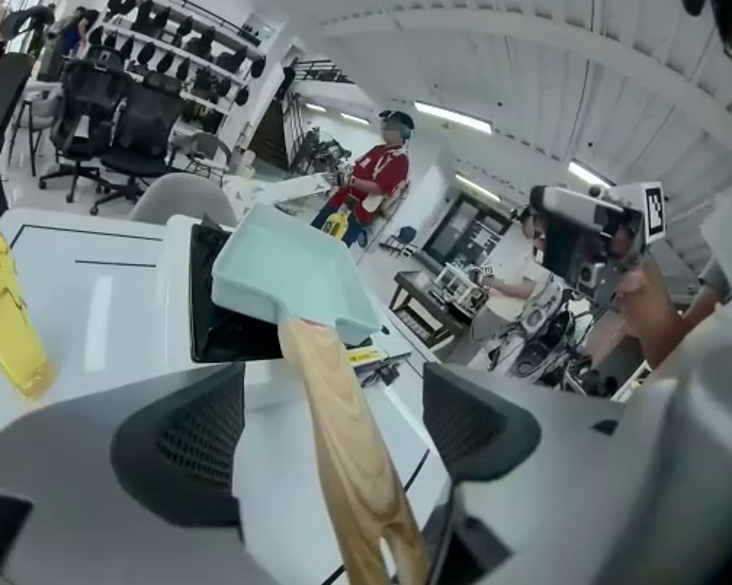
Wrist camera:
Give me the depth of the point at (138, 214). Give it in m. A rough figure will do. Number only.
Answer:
0.4
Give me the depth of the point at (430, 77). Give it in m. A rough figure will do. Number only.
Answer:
2.2
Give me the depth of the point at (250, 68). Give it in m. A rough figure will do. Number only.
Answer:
1.6
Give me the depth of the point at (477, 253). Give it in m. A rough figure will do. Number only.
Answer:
5.8
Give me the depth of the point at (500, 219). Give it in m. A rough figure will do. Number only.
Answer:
5.4
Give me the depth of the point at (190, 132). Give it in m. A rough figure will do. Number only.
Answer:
1.6
